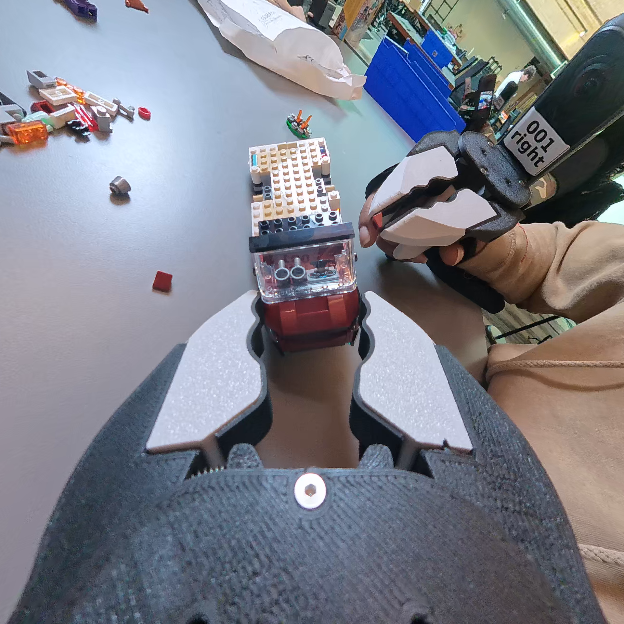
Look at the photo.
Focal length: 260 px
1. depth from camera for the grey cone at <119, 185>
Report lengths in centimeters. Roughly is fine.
The grey cone at <119, 185> sits 15 centimeters from the camera.
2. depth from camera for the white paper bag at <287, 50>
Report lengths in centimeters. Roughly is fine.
The white paper bag at <287, 50> sits 33 centimeters from the camera.
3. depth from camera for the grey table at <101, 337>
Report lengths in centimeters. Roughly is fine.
The grey table at <101, 337> sits 12 centimeters from the camera.
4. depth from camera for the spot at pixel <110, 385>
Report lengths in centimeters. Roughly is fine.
The spot at pixel <110, 385> sits 11 centimeters from the camera.
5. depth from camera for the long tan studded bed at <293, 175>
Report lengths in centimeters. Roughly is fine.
The long tan studded bed at <293, 175> sits 20 centimeters from the camera.
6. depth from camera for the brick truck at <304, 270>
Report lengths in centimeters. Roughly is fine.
The brick truck at <304, 270> sits 12 centimeters from the camera.
